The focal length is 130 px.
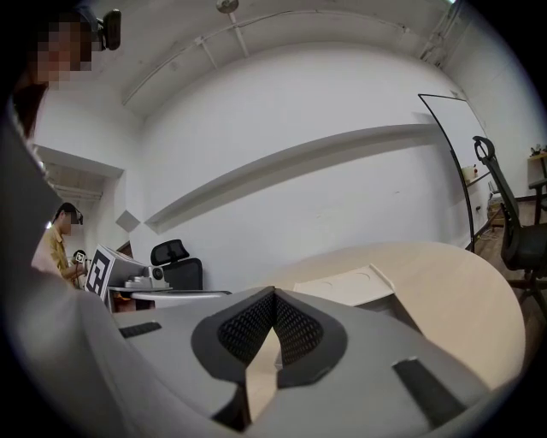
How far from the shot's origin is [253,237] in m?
0.939

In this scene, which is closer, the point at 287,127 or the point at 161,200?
the point at 287,127

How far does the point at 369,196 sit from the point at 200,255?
1438 mm

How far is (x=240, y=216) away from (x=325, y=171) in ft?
2.317

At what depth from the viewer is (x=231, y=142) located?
32.35 inches

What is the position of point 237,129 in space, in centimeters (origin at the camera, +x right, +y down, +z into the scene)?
(-27.0, -66.4, 81.9)

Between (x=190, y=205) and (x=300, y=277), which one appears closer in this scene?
(x=300, y=277)

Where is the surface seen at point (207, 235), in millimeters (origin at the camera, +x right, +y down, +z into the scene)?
(-554, 135, 1000)

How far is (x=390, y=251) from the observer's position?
1.577ft

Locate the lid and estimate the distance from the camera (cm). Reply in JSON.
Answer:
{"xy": [347, 287], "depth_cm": 27.2}

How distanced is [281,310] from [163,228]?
4.950 ft

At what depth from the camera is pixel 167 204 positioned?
0.909m

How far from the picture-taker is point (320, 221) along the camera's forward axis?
866 mm

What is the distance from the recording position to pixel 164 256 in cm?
85.4

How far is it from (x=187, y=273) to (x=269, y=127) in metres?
1.238

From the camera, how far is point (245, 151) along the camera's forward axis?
799 mm

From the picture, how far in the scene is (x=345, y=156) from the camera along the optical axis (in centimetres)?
83.3
